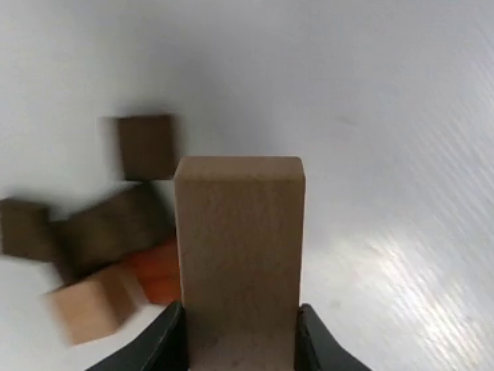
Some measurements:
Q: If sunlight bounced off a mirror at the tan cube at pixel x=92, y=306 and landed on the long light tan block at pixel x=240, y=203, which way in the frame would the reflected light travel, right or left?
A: right
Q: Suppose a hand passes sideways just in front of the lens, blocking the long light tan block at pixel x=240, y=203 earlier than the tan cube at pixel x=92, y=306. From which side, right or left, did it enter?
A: right
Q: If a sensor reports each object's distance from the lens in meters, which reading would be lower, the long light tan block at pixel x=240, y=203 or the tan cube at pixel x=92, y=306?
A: the long light tan block
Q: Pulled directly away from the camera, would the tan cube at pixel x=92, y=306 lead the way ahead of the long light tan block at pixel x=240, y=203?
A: yes
